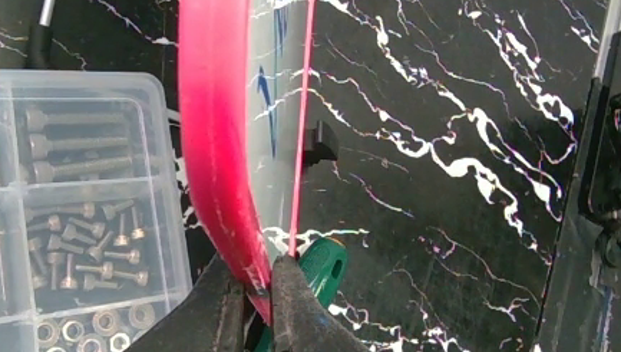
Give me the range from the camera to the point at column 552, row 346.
Estimated at 45.2 centimetres.

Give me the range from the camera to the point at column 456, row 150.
Estimated at 44.1 centimetres.

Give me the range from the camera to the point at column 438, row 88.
Estimated at 44.5 centimetres.

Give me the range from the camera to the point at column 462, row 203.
Estimated at 43.2 centimetres.

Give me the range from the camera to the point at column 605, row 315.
Estimated at 49.2 centimetres.

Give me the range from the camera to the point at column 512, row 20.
Estimated at 51.0 centimetres.

